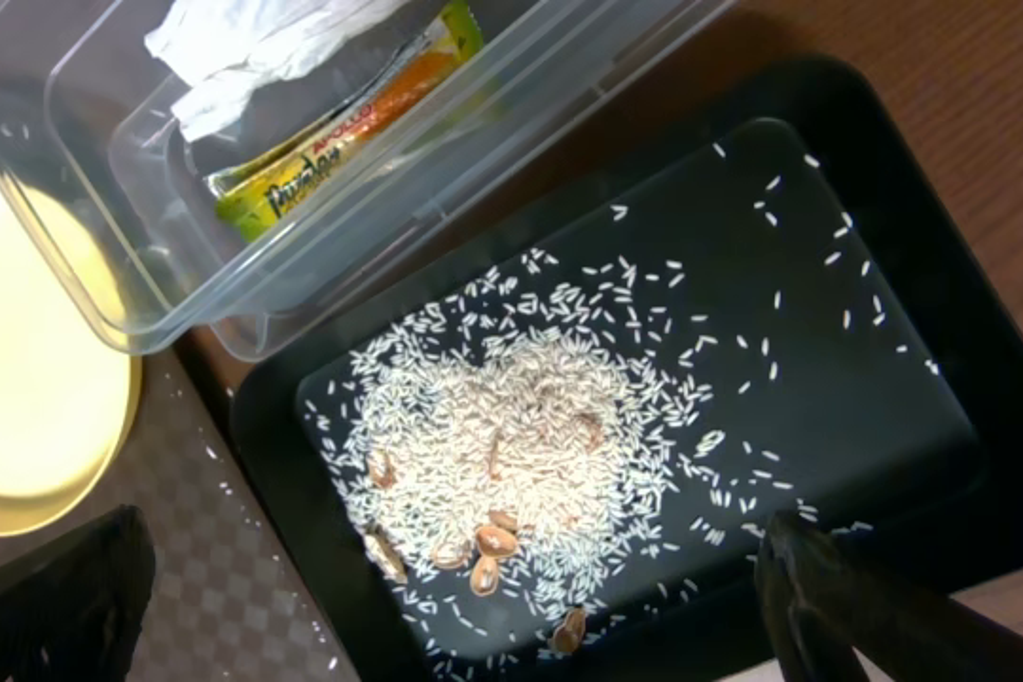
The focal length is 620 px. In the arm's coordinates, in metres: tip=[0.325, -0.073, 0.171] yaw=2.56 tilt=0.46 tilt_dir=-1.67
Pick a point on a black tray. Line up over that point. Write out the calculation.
Black tray: pixel (955, 508)
Going straight down, the gripper lands at: (540, 409)
Error right in the picture ≈ 0.157 m
Error up in the picture ≈ -0.033 m
Picture right, in the arm's axes = (cos(yaw), sin(yaw)) = (cos(2.56), sin(2.56)) = (-0.836, 0.549)
Picture up, in the arm's axes = (-sin(yaw), cos(yaw)) = (-0.549, -0.836)
Move = error right × picture right + error up × picture up = 0.157 × (-0.836, 0.549) + (-0.033) × (-0.549, -0.836) = (-0.113, 0.114) m
New position = tip + move = (0.325, -0.073) + (-0.113, 0.114) = (0.212, 0.041) m
Length of the move = √((-0.113)² + 0.114²) = 0.161 m
Lined up to begin with (within 0.02 m)? 0.161 ≥ 0.02, so no
